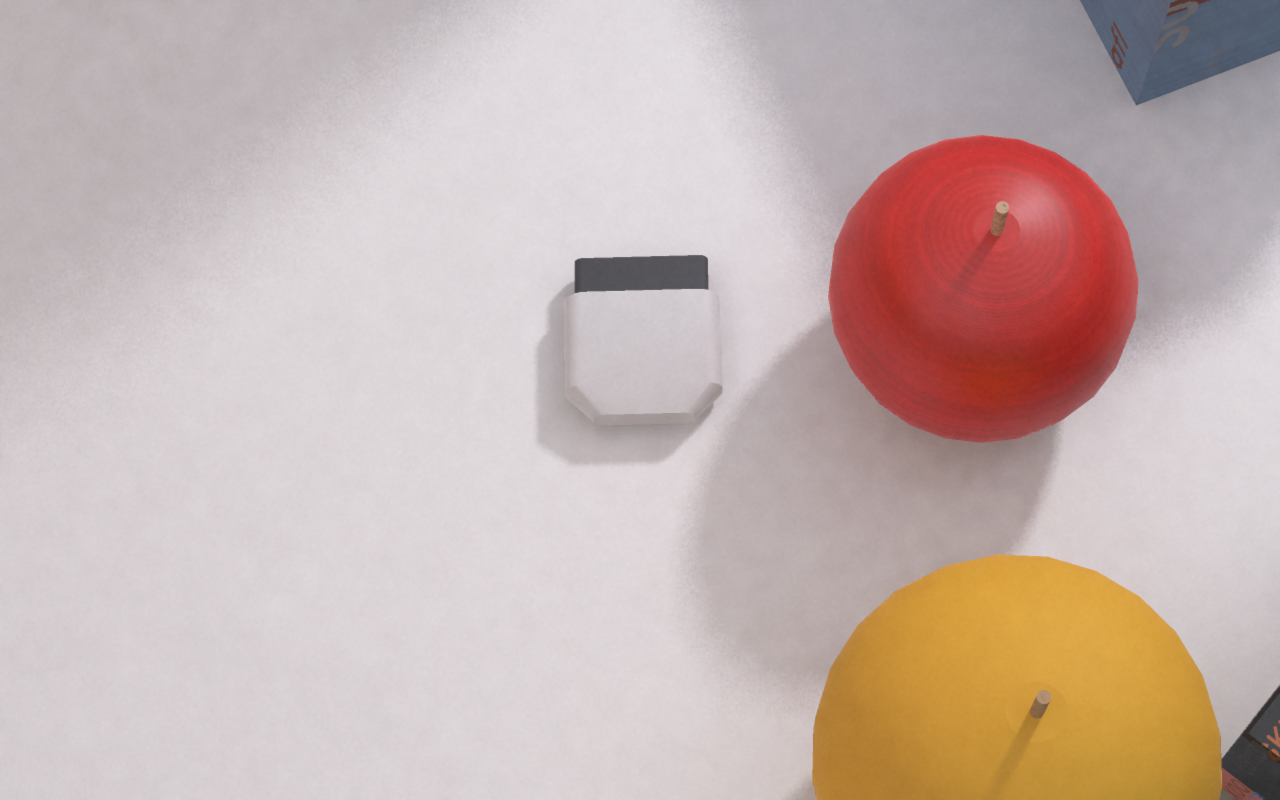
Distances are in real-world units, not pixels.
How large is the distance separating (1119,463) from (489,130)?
154mm

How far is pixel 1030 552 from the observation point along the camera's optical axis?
53.6 centimetres

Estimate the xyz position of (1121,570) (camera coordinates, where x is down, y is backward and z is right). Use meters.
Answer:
(0.035, -0.534, 0.099)

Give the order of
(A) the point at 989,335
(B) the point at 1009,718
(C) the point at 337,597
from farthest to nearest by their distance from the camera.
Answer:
(C) the point at 337,597, (A) the point at 989,335, (B) the point at 1009,718

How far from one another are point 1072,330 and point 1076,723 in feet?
0.279

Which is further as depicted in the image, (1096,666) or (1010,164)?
(1010,164)

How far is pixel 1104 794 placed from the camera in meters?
0.451

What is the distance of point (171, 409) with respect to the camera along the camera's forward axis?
1.809 ft

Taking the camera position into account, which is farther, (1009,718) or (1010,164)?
(1010,164)

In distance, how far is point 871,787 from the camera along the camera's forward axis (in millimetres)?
461

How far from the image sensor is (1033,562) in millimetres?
479

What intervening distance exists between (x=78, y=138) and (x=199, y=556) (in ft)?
0.335

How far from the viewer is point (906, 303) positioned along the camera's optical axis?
1.646 feet

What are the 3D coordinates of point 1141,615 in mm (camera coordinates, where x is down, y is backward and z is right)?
(39, -471, 91)

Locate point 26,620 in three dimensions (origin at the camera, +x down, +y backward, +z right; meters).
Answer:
(0.045, -0.535, -0.126)

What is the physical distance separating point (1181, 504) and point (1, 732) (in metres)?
0.245

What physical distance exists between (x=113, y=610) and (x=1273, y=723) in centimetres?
23.2

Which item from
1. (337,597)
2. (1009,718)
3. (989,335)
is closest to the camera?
(1009,718)

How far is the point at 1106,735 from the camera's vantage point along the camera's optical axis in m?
0.453

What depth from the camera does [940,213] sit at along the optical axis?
503 mm

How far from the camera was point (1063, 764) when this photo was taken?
45.0cm

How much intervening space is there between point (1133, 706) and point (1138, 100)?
16.6cm
